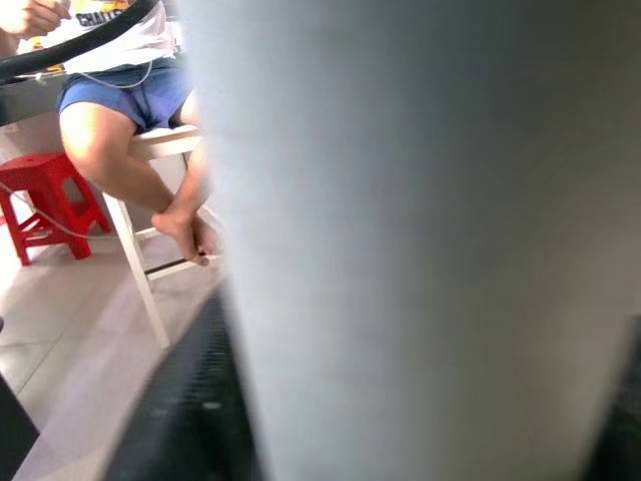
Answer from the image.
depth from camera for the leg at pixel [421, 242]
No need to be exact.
About 0.05 metres.
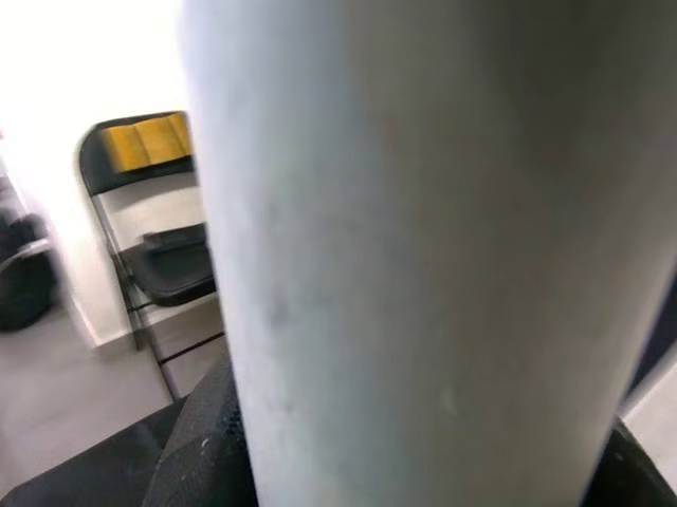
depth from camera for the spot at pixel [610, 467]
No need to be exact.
About 0.06 metres.
